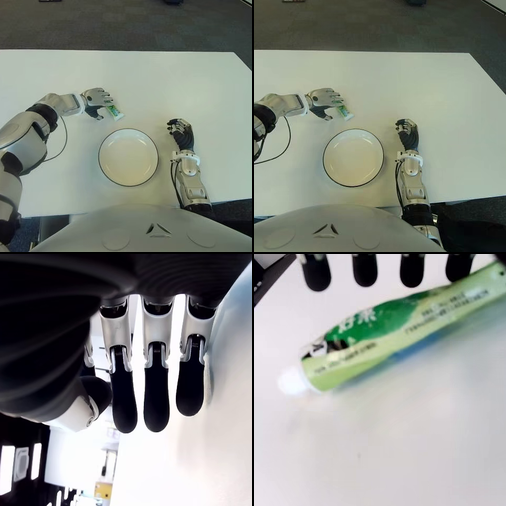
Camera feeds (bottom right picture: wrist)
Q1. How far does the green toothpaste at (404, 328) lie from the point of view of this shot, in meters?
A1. ~0.150 m

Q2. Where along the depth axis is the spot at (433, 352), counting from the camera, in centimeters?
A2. ~16.1 cm

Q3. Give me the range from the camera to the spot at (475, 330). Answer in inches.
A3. ~6.0 in

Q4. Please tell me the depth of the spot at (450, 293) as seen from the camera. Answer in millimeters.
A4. ~142 mm

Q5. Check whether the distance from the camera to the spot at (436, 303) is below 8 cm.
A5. Nope

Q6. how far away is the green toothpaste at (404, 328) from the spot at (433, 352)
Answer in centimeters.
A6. ~2.2 cm

